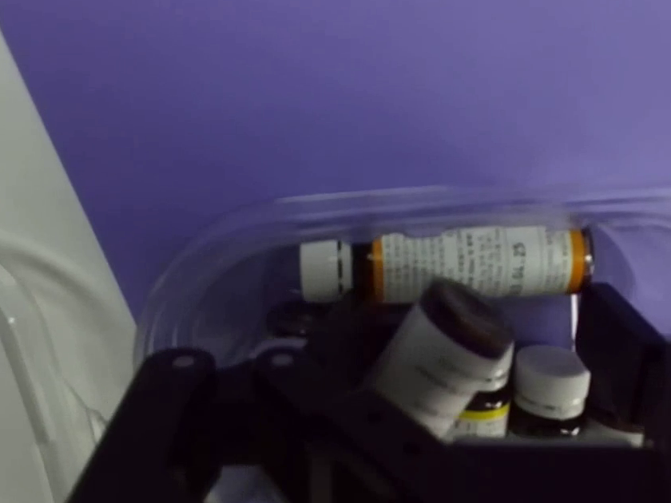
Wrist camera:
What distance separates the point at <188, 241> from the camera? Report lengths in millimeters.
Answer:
Around 176 mm.
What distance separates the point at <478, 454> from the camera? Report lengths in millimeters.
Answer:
Around 83 mm.
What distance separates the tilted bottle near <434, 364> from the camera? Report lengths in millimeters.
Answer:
Around 136 mm.
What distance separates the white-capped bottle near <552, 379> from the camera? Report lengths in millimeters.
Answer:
Around 163 mm.
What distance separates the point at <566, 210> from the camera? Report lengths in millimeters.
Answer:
Around 169 mm.
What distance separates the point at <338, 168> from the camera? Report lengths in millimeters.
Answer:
Around 168 mm.
